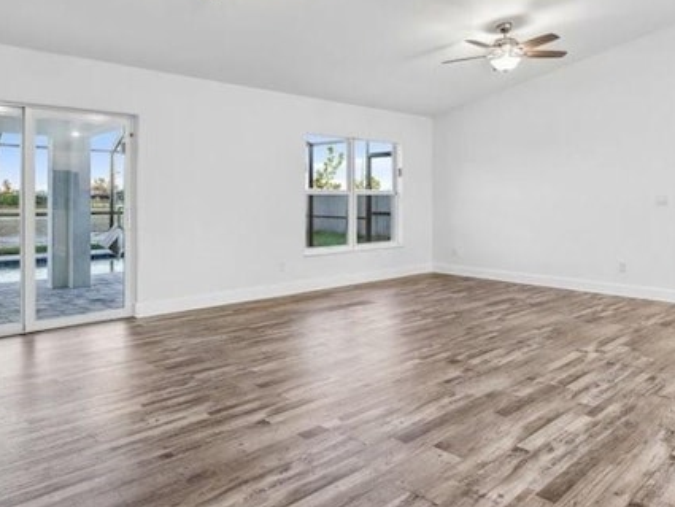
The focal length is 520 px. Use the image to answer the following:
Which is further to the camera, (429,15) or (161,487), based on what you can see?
(429,15)

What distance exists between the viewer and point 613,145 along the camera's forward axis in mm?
6318

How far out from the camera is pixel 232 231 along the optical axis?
616 centimetres

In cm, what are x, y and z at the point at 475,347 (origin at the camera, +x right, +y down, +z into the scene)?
(115, 76, 435)

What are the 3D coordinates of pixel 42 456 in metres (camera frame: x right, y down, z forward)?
(-1.41, 0.96, 2.68)

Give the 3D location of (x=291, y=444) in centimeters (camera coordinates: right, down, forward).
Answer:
(-22, 95, 274)

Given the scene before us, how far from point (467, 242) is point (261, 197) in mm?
3415

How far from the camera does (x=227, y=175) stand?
19.9 feet

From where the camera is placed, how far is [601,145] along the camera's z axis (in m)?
6.43

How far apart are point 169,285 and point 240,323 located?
1.01m

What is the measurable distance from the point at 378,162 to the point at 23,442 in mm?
6064

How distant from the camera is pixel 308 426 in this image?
2936mm

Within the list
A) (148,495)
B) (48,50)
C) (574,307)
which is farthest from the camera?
(574,307)

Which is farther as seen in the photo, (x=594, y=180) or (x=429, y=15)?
(x=594, y=180)

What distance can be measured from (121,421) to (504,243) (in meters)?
5.88

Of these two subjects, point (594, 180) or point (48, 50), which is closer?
point (48, 50)

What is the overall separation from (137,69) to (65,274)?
93.4 inches

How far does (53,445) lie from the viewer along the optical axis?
2.79 metres

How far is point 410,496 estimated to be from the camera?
2259 millimetres

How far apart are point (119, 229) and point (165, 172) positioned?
2.47 feet

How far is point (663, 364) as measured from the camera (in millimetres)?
3844

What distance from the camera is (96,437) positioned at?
9.38 feet

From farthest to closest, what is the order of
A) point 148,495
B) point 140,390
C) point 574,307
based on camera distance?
point 574,307 > point 140,390 > point 148,495
